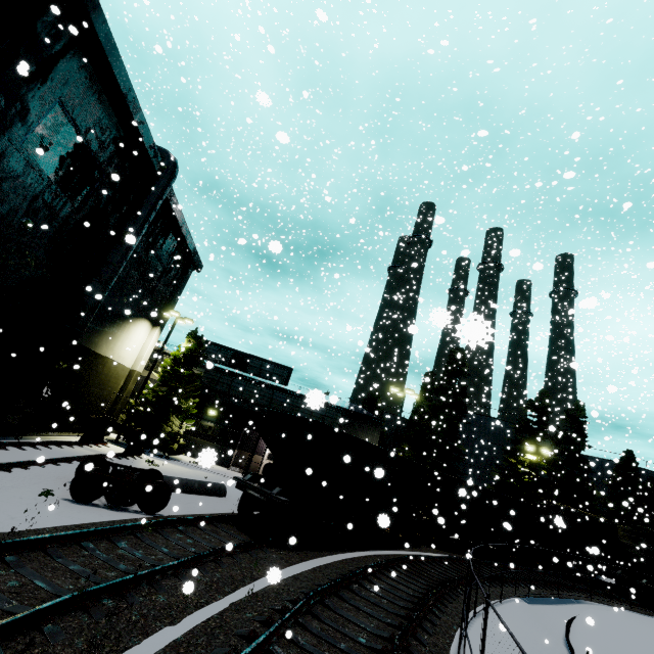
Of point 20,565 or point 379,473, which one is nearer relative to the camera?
point 379,473

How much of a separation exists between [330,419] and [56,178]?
82.2 ft

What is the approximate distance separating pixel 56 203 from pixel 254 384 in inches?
779

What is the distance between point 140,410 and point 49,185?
16053mm

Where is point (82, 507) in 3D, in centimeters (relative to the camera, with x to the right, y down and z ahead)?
(-721, 531, 963)

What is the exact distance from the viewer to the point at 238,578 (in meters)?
8.13

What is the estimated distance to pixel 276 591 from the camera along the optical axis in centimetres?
809

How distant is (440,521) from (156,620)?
18.8 ft

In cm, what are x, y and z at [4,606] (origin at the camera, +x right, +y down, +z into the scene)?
(-468, 406, 475)

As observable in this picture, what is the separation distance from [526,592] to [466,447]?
24.9m

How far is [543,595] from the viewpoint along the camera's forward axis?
17.2 m

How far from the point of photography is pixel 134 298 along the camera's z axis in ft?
74.2

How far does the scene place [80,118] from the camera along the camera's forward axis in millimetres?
13844

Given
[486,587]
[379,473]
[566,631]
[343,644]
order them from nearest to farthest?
[379,473]
[343,644]
[566,631]
[486,587]

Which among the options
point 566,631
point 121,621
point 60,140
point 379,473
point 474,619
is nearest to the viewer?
point 379,473

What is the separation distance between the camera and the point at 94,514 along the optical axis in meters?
9.39

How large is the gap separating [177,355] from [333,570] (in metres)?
20.0

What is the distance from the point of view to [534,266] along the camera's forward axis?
20.0ft

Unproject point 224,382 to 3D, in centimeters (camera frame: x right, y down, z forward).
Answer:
(-933, 506, 2972)

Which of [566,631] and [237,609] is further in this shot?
[566,631]

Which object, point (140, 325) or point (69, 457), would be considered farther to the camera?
point (140, 325)

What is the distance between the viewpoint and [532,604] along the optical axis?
16.0 m

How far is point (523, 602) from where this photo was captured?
1508cm
